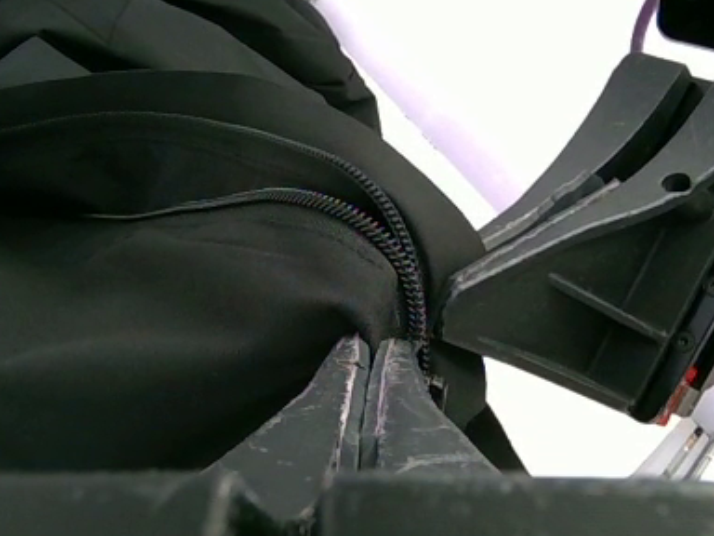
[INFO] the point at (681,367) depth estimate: 7 in
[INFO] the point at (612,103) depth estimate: 8 in
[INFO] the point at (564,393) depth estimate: 25 in
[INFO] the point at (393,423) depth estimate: 4 in
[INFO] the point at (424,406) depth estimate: 4 in
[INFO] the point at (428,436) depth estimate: 4 in
